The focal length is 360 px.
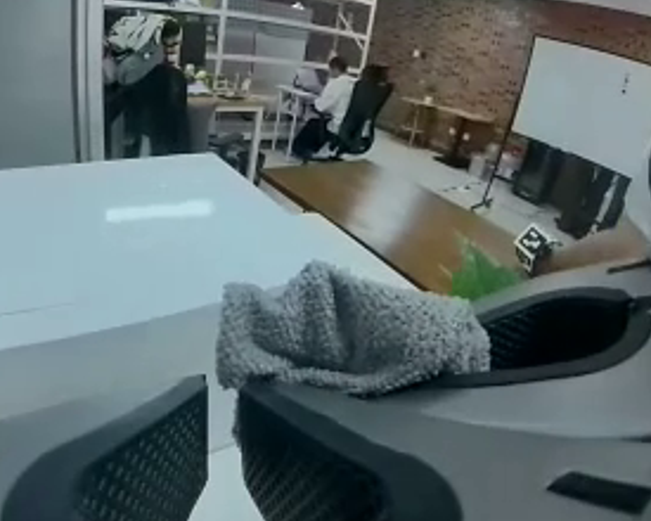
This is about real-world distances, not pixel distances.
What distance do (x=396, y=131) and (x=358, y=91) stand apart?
2.197 m

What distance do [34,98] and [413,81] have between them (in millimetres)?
4964

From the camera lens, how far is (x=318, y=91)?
11.051ft

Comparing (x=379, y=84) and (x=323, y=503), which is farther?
(x=379, y=84)

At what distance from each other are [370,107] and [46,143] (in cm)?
273.3

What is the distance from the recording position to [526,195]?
3.985m

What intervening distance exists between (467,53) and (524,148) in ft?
4.582

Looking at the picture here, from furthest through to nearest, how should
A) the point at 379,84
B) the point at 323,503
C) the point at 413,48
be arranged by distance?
1. the point at 413,48
2. the point at 379,84
3. the point at 323,503

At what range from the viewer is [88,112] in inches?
21.51

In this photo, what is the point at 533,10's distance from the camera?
3.557 metres

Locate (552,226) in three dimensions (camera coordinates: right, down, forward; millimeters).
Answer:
(2347, -275, 3588)

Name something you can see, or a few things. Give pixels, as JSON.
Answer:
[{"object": "cloth", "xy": [346, 332]}]

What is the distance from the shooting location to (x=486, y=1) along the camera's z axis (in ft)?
12.390

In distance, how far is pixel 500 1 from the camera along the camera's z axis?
3.698 metres

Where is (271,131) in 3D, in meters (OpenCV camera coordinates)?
(-0.515, -1.296, 3.414)

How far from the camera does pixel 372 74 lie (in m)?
2.788

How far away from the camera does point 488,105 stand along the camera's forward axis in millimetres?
4199
